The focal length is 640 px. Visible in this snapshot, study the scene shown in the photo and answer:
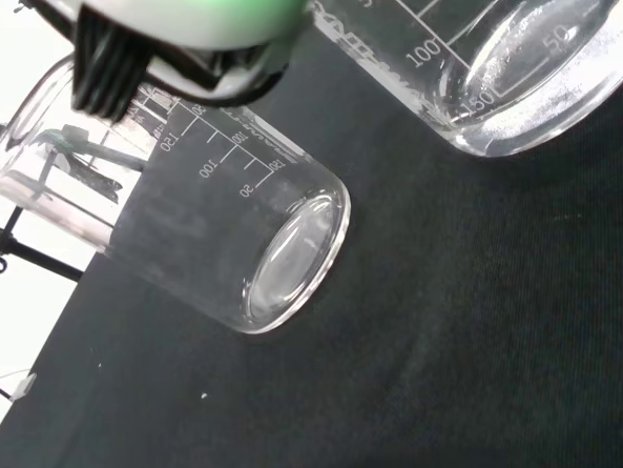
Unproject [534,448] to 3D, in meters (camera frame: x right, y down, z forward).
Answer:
(0.037, 0.036, 0.108)

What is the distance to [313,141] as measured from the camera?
278 mm

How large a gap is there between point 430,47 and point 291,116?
0.193m

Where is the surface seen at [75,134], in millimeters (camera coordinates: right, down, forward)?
(-64, -27, 174)

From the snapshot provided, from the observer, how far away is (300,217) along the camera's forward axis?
0.762ft

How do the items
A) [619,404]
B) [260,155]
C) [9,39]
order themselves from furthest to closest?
[9,39]
[260,155]
[619,404]

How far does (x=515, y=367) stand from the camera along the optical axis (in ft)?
0.396

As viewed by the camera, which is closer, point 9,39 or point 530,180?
point 530,180

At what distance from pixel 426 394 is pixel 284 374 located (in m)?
0.062

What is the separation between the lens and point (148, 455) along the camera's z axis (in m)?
0.235

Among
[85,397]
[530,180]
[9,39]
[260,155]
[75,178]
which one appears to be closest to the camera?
[530,180]

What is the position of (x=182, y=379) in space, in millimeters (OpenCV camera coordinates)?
(-50, 56, 250)

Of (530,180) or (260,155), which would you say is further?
(260,155)

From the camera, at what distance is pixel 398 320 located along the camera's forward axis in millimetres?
157

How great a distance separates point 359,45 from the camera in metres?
0.145

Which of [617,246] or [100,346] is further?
[100,346]

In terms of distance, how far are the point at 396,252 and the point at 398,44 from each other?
0.058 m

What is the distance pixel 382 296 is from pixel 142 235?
0.078 meters

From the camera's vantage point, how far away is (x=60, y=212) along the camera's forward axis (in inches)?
7.25

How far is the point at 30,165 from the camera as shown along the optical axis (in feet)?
0.571

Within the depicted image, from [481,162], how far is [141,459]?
0.165 m

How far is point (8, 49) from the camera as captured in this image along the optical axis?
3.118m

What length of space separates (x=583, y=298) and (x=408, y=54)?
0.063m
